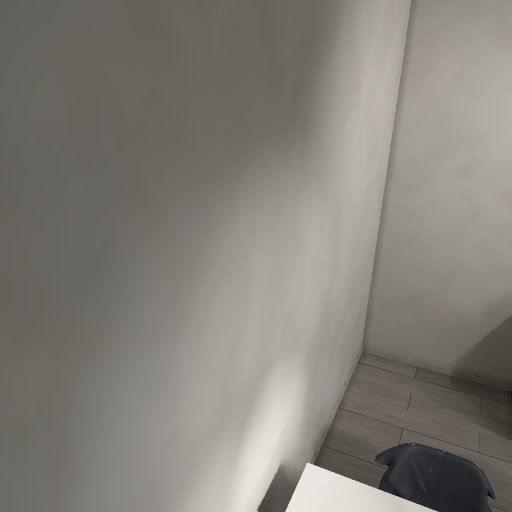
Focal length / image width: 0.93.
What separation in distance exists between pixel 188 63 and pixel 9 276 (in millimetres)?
511

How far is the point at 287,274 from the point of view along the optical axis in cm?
170.9

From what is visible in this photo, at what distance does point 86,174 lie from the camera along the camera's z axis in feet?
2.326

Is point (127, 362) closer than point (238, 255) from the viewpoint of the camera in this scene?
Yes

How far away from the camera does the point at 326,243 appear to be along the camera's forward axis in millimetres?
2148

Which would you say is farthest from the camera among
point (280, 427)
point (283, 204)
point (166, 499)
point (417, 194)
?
point (417, 194)

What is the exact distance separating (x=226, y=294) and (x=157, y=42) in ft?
2.149

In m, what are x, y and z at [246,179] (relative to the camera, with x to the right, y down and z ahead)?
(-0.024, -0.197, 1.229)

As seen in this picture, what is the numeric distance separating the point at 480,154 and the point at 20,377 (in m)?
3.071

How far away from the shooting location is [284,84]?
4.381ft

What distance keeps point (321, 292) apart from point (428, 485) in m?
0.963

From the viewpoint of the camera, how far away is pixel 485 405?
3418 mm

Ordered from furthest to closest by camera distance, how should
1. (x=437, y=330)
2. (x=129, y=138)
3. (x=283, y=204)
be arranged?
(x=437, y=330), (x=283, y=204), (x=129, y=138)

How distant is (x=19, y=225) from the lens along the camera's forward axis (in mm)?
618

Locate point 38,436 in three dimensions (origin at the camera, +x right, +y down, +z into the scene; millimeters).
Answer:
(-331, 274, 726)

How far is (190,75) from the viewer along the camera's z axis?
905mm

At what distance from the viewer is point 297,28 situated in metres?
1.341

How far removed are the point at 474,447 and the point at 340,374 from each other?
0.948 metres

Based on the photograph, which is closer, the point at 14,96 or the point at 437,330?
the point at 14,96

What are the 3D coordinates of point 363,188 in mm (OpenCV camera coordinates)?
(604, -379, 2683)

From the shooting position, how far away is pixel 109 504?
0.943 metres

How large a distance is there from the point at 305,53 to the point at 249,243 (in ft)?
1.993

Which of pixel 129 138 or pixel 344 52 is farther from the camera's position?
pixel 344 52
